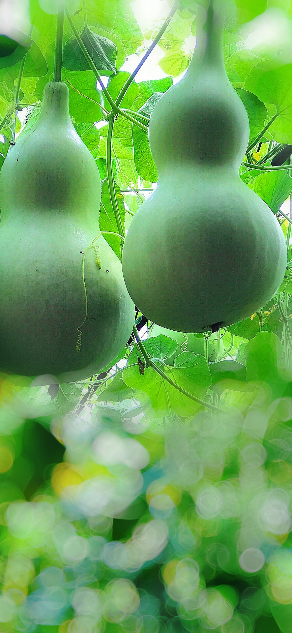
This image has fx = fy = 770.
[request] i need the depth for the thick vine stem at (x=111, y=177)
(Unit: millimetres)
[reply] 947 mm
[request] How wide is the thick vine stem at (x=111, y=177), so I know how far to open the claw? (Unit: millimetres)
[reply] 6 mm
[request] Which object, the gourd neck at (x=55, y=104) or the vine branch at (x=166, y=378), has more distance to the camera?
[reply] the vine branch
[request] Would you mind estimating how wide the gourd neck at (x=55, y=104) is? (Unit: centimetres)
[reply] 2.9 cm
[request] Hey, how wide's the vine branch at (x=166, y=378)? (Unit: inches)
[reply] 0.2 in
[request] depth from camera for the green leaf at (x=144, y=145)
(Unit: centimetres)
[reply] 100.8 cm
